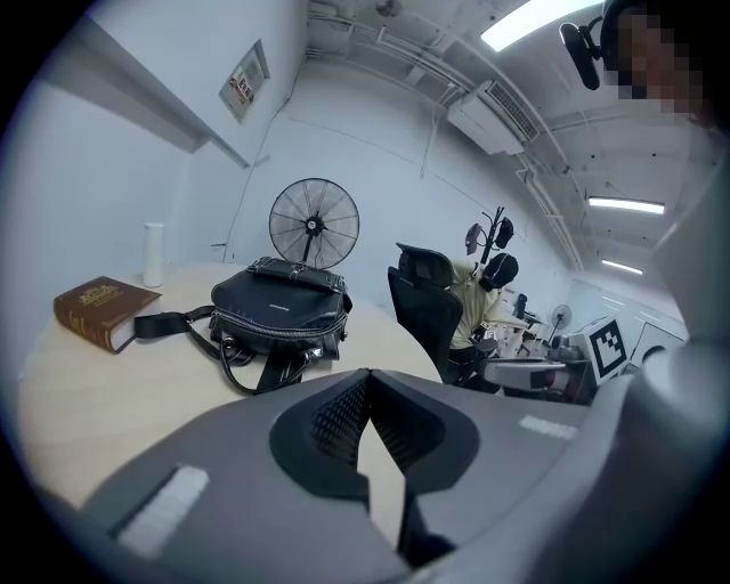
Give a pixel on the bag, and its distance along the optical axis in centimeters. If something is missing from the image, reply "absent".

(280, 314), 27 centimetres

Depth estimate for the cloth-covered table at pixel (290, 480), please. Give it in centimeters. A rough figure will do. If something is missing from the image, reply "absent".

absent

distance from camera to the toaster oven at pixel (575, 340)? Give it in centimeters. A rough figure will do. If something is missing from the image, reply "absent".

absent

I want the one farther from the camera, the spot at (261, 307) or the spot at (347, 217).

The spot at (347, 217)

